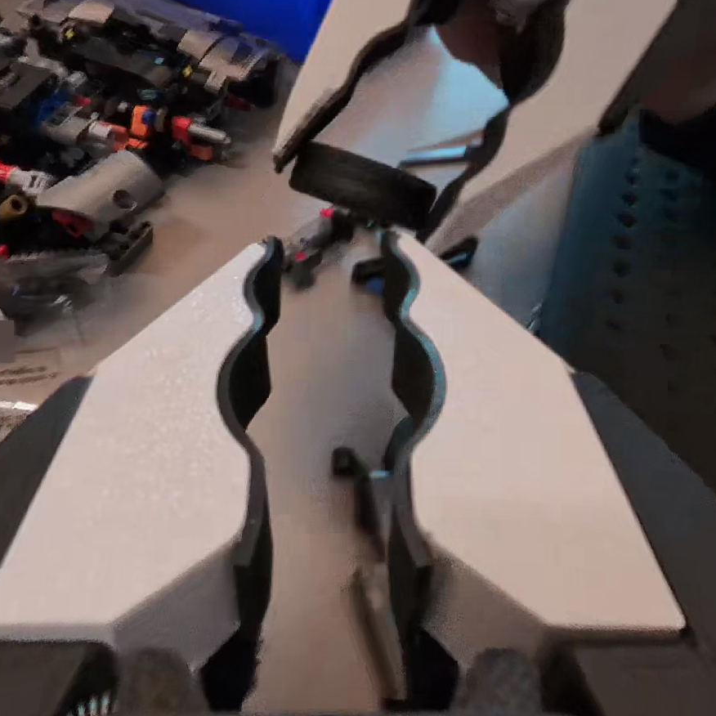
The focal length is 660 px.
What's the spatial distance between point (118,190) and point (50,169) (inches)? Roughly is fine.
2
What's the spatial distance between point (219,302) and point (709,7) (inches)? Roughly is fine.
6
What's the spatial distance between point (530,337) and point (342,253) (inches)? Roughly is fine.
9
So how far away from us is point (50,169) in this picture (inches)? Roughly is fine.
10
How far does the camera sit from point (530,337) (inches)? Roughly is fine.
4
